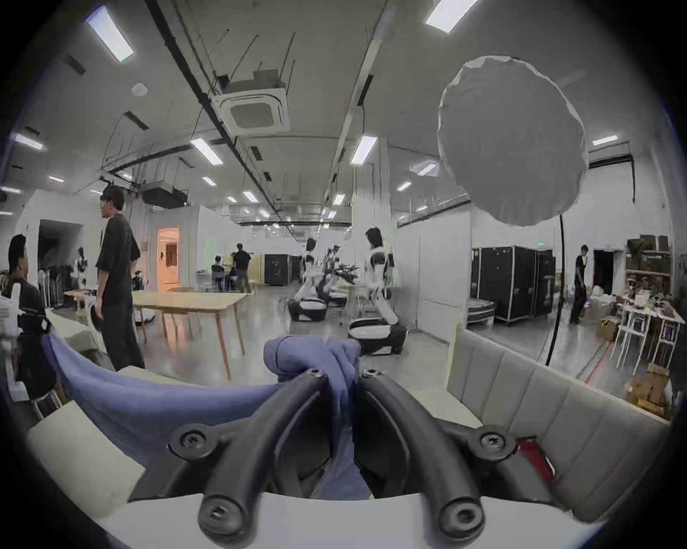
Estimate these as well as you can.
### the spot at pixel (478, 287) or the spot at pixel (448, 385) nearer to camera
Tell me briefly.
The spot at pixel (448, 385), I think.

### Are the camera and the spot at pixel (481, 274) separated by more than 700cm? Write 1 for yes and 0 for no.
0

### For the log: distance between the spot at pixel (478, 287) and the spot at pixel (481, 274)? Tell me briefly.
My estimate is 29cm.

